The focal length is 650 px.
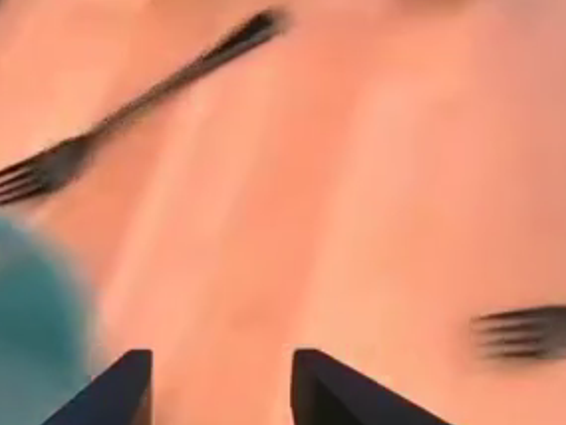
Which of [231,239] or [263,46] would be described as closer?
[231,239]

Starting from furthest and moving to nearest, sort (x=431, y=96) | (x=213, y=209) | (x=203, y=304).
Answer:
(x=431, y=96)
(x=213, y=209)
(x=203, y=304)

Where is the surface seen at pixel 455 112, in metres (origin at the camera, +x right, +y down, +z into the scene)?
(0.090, -0.053, 0.372)

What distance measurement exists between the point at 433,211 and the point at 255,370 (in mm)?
122

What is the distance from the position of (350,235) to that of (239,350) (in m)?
0.082

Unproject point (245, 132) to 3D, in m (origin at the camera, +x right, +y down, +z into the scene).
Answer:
(-0.022, -0.043, 0.357)

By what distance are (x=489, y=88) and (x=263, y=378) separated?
0.675 feet

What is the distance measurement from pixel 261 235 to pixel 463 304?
0.327 feet

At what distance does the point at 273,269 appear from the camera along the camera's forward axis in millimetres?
318

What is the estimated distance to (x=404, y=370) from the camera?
29.9 centimetres

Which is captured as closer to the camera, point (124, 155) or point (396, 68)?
point (124, 155)

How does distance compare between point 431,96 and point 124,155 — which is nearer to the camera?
point 124,155

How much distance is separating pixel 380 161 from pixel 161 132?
11.7 centimetres

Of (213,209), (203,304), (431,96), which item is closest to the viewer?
(203,304)

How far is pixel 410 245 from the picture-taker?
1.083 feet

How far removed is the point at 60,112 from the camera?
0.356 meters

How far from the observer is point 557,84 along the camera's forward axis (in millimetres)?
386

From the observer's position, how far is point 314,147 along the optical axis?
0.355 metres

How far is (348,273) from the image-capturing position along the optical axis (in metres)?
0.320

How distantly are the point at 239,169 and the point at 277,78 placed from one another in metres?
0.065

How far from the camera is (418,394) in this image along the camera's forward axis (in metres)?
0.294

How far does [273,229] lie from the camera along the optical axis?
0.329m

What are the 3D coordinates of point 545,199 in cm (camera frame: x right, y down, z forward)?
(12.7, -0.5, 34.9)
